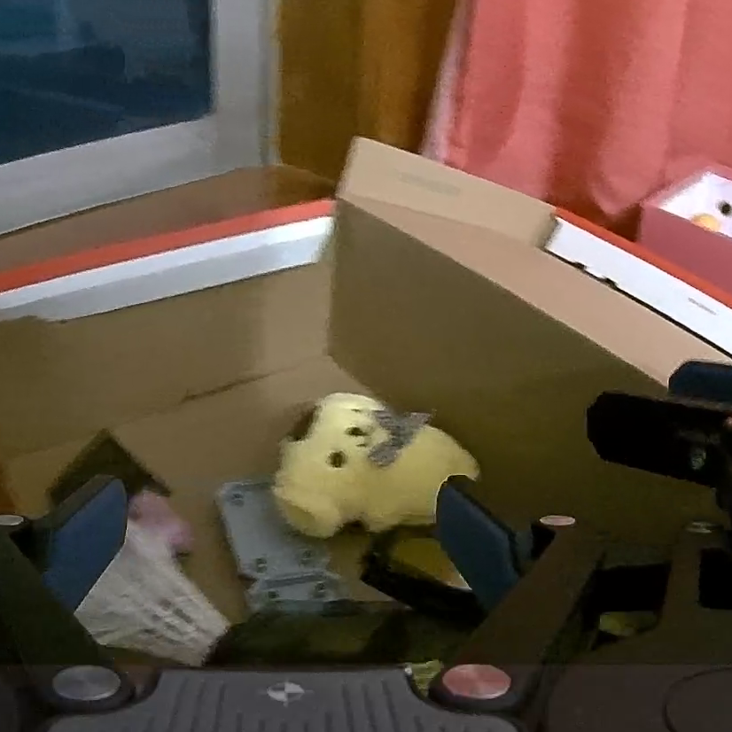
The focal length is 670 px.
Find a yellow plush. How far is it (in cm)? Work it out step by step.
Location: (364, 463)
Edges: (315, 538), (420, 413)
Size in the image = sqrt((420 - 315)^2 + (538 - 413)^2) = 163 px
True size: about 8.5 cm
Distance = focal length * true size / size in the image = 670 * 8.5 / 163 = 34.9 cm
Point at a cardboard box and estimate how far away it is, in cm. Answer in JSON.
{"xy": [129, 361], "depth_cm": 38.7}
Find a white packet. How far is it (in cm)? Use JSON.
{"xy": [151, 595], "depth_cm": 25.0}
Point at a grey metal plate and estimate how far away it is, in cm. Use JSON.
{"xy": [280, 551], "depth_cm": 31.3}
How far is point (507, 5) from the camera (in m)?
0.466
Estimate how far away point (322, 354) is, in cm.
46.9
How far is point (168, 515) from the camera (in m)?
0.314
